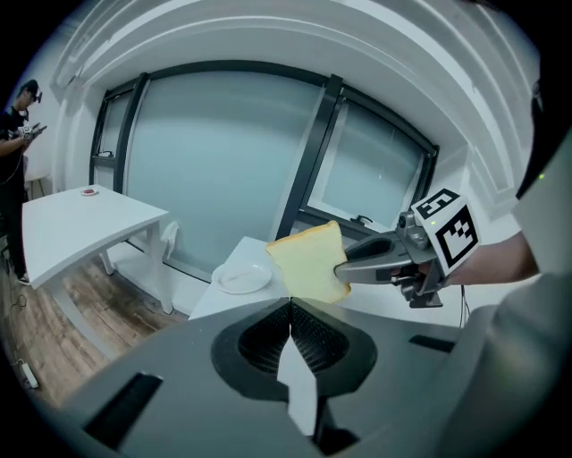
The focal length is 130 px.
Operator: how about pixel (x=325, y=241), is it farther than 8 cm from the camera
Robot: Yes
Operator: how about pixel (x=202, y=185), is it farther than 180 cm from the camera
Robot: No
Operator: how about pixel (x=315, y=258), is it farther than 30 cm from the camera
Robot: No
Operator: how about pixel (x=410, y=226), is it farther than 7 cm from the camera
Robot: Yes
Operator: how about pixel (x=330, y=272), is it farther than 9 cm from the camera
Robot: Yes
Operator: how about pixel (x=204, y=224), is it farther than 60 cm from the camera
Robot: Yes
